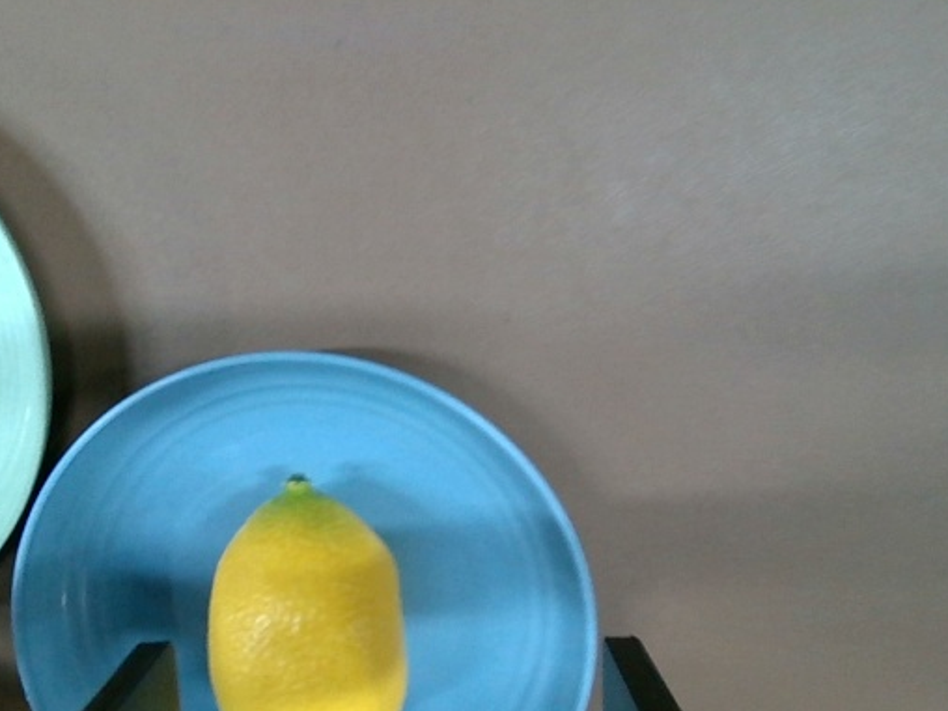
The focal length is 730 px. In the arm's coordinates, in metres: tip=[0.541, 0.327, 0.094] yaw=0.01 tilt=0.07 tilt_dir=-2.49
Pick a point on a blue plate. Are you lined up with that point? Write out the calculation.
Blue plate: pixel (473, 532)
Spot straight below the gripper: (419, 521)
Gap right in the picture ≈ 0.018 m
Gap up in the picture ≈ -0.004 m
Picture right, in the arm's axes = (cos(yaw), sin(yaw)) = (cos(0.01), sin(0.01)) = (1.000, 0.010)
Picture up, in the arm's axes = (-sin(yaw), cos(yaw)) = (-0.010, 1.000)
Move = gap right × picture right + gap up × picture up = 0.018 × (1.000, 0.010) + (-0.004) × (-0.010, 1.000) = (0.018, -0.004) m
Goal = tip + move = (0.541, 0.327) + (0.018, -0.004) = (0.559, 0.323) m
Distance to move = √(0.018² + (-0.004)²) = 0.018 m
Lined up (within 0.02 m)? 0.018 < 0.02, so yes
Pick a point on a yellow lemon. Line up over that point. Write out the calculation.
Yellow lemon: pixel (306, 627)
Spot straight below the gripper: (419, 521)
Gap right in the picture ≈ -0.028 m
Gap up in the picture ≈ -0.013 m
Picture right, in the arm's axes = (cos(yaw), sin(yaw)) = (cos(0.01), sin(0.01)) = (1.000, 0.010)
Picture up, in the arm's axes = (-sin(yaw), cos(yaw)) = (-0.010, 1.000)
Move = gap right × picture right + gap up × picture up = -0.028 × (1.000, 0.010) + (-0.013) × (-0.010, 1.000) = (-0.028, -0.013) m
Goal = tip + move = (0.541, 0.327) + (-0.028, -0.013) = (0.513, 0.314) m
Distance to move = √((-0.028)² + (-0.013)²) = 0.031 m
Lined up before moving (within 0.02 m)? 0.031 ≥ 0.02, so no
